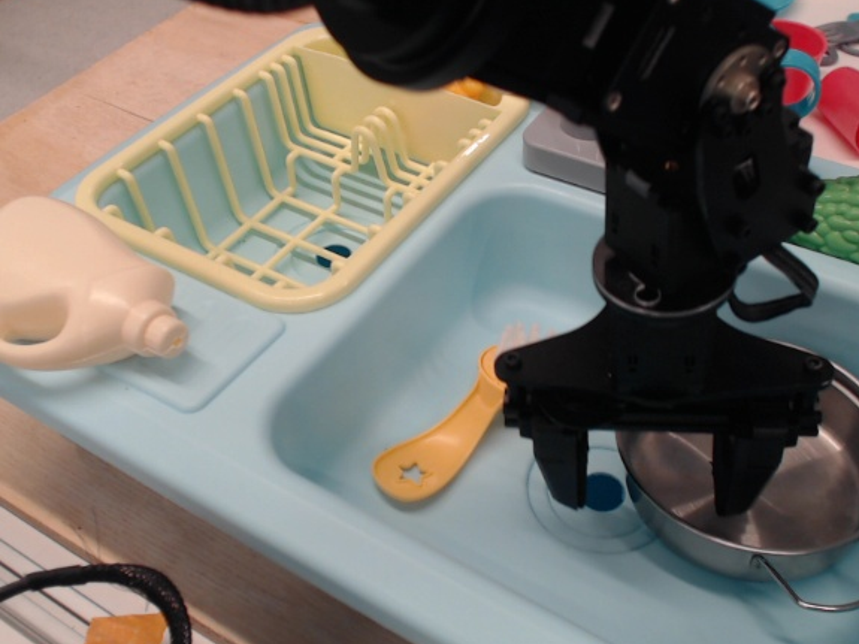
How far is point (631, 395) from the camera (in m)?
0.28
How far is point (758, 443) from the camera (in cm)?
28.1
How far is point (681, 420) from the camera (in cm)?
29.2
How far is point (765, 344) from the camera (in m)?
0.28
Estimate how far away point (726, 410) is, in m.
0.29
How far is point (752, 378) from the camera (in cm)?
27.4
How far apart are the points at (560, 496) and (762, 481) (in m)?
0.07
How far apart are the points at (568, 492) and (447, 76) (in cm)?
19.9
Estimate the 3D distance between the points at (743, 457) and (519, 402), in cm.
7.3
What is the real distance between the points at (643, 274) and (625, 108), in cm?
7.2
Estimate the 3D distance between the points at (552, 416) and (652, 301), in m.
0.07
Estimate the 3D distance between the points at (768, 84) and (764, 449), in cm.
13.1
